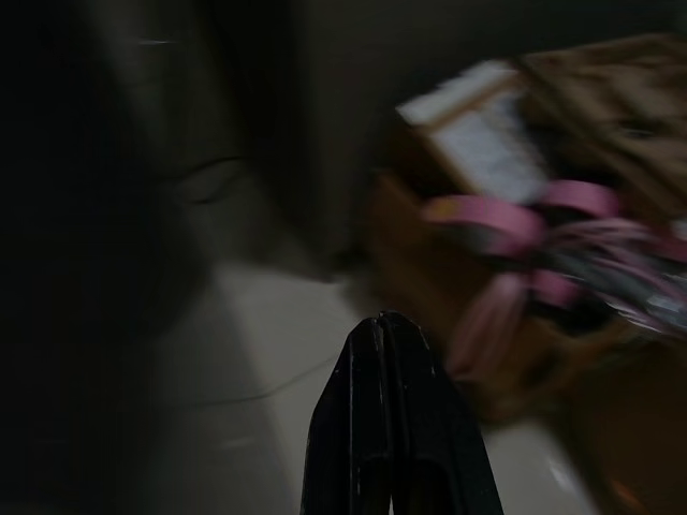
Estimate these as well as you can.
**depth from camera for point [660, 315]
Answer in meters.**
roughly 0.531 meters

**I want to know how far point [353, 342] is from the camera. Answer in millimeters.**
roughly 90 millimeters

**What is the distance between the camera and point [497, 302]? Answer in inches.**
roughly 22.2 inches

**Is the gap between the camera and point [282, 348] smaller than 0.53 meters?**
nope

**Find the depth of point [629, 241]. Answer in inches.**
roughly 21.4 inches

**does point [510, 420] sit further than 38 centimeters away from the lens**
yep

